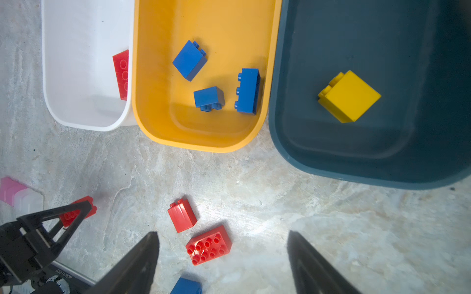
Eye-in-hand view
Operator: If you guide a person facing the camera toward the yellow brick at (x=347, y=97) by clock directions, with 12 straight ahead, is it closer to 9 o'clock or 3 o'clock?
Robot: 9 o'clock
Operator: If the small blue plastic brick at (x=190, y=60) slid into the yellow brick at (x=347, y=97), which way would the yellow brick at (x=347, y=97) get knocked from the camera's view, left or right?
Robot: right
